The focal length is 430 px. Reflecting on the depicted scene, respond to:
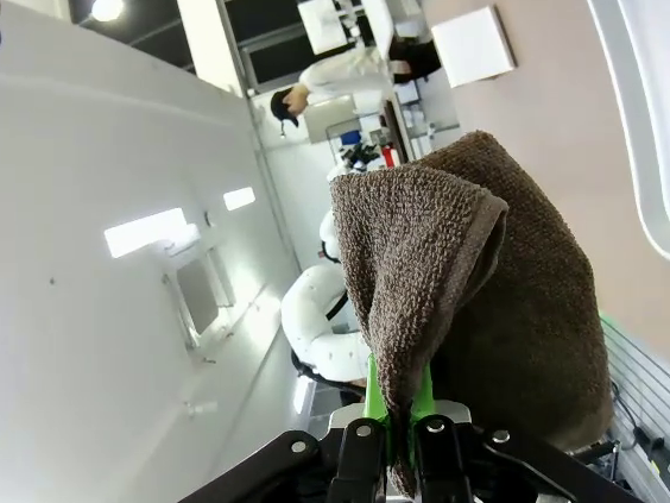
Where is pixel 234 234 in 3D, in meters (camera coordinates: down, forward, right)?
(-0.162, 4.104, -0.967)

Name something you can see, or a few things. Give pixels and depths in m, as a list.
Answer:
- cloth (473, 276): 0.125 m
- table (533, 87): 0.541 m

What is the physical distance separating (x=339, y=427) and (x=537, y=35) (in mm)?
547

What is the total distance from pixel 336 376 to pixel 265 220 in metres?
4.244

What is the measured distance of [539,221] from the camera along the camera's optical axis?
5.46 inches

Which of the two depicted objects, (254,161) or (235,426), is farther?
(254,161)

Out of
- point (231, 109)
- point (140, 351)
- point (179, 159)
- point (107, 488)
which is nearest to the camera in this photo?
point (107, 488)

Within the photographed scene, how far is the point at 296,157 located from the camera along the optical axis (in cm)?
556.6

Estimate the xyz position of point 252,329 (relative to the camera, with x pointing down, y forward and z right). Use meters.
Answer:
(0.718, 3.867, -0.751)

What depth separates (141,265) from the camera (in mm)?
2537

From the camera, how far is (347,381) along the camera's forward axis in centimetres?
100.3

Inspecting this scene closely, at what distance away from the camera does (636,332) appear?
1.371 feet

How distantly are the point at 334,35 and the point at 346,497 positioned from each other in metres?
5.241

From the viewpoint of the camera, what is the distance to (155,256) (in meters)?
2.729

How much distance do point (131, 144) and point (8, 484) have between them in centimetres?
231.2

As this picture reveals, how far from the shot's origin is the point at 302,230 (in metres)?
5.743

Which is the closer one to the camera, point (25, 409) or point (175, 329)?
point (25, 409)

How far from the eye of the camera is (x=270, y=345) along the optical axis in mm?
4148
